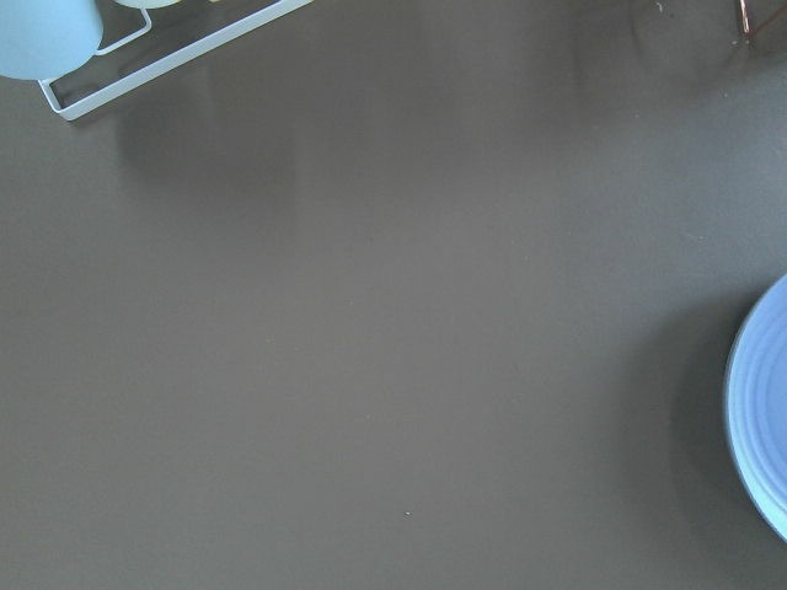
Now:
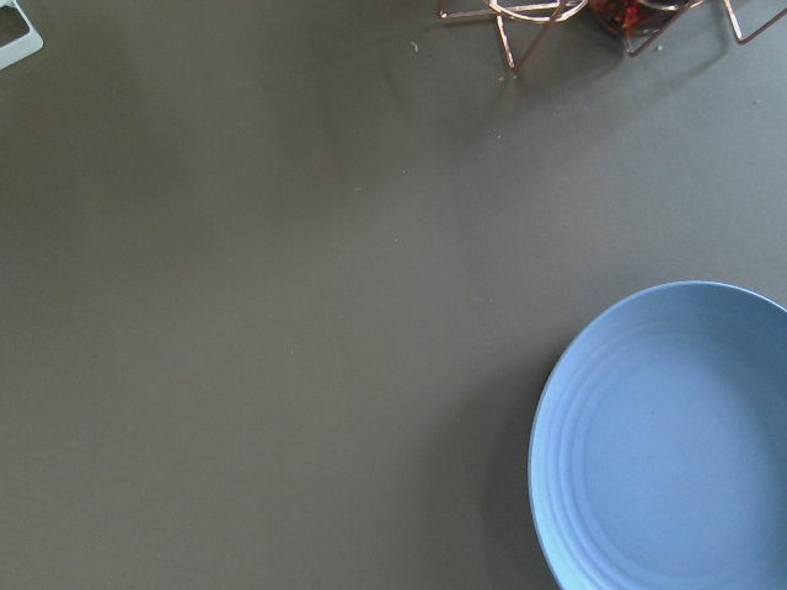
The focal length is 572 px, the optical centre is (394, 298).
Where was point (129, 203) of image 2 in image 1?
[410, 119]
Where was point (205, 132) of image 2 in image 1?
[475, 66]
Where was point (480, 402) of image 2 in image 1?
[682, 324]
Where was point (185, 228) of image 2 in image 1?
[452, 144]
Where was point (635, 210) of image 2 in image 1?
out of view
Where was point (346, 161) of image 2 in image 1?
[589, 102]
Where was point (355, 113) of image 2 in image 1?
[602, 61]
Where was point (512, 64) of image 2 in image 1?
[747, 30]
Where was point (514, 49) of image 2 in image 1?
[751, 17]
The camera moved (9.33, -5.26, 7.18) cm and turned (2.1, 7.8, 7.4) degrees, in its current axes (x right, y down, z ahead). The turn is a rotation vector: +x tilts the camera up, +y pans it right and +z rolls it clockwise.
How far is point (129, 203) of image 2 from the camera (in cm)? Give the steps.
Match in image 1: (410, 119)
Lens distortion: small
Corrected for the turn = (410, 119) rotated by (-2.1, -7.8, -7.4) degrees = (310, 145)
Parallax in x = 310 − 129 = 181 px
Pixels from centre = 310 − 394 = -84 px
Depth = (focal length × move right − pixels from centre × move ahead) ÷ parallax = (572 × 9.33 − (-84) × 7.18) ÷ 181 = (5336.76 − (-603.12)) ÷ 181 = 5939.88 ÷ 181 = 32.8 cm
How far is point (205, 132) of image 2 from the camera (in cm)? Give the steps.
Match in image 1: (475, 66)
Lens distortion: small
Corrected for the turn = (475, 66) rotated by (-2.1, -7.8, -7.4) degrees = (368, 88)
Parallax in x = 368 − 205 = 163 px
Pixels from centre = 368 − 394 = -26 px
Depth = (focal length × move right − pixels from centre × move ahead) ÷ parallax = (572 × 9.33 − (-26) × 7.18) ÷ 163 = (5336.76 − (-186.68)) ÷ 163 = 5523.44 ÷ 163 = 33.9 cm
